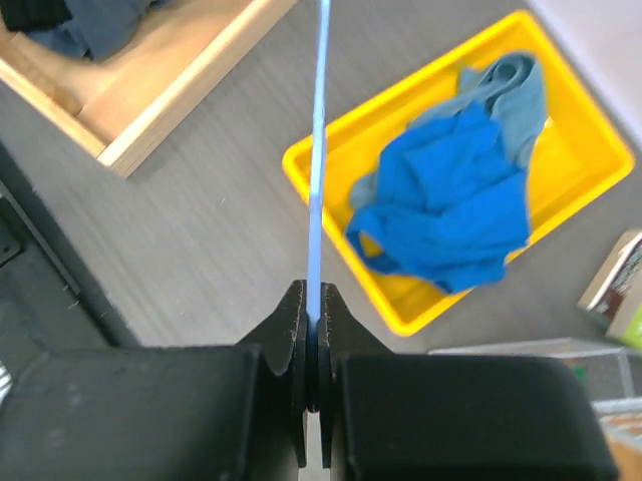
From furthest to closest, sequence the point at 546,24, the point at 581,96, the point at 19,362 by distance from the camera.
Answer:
the point at 546,24 → the point at 581,96 → the point at 19,362

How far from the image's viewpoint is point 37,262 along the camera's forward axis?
0.454m

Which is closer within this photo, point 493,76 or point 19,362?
point 19,362

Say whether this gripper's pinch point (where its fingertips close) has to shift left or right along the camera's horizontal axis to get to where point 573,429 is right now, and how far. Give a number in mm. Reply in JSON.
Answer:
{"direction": "right", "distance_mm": 22}

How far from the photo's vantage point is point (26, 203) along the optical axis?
46.7 cm

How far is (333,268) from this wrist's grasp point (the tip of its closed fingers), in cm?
34.1

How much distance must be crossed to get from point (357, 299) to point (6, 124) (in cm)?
47.7

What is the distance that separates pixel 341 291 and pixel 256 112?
253 millimetres

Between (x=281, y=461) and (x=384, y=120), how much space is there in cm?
49.8

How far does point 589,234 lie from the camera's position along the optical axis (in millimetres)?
533

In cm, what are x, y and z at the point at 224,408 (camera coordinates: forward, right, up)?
(3.3, -0.8, -1.4)

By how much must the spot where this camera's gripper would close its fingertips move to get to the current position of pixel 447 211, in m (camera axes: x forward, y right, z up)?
(0.263, 0.134, 0.048)

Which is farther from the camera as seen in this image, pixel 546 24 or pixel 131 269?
pixel 546 24

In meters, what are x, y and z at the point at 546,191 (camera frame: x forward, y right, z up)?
(0.530, 0.304, 0.066)

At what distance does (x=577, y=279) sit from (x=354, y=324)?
544 mm

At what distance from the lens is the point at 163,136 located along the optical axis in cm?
48.2

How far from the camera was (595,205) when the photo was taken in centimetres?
54.0

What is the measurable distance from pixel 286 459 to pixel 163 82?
52.0 cm

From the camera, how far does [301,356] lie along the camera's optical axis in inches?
3.20

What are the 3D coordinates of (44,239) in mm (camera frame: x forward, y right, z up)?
(464, -332, 0)

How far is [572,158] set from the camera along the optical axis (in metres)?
0.538

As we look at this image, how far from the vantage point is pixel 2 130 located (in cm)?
47.0

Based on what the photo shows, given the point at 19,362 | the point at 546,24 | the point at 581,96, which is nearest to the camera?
the point at 19,362

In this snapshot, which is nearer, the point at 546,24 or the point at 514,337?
the point at 514,337

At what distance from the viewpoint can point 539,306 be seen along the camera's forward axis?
51.4 cm

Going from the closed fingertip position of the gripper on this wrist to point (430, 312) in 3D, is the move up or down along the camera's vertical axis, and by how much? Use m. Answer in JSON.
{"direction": "down", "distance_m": 0.062}

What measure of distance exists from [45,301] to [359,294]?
36.9cm
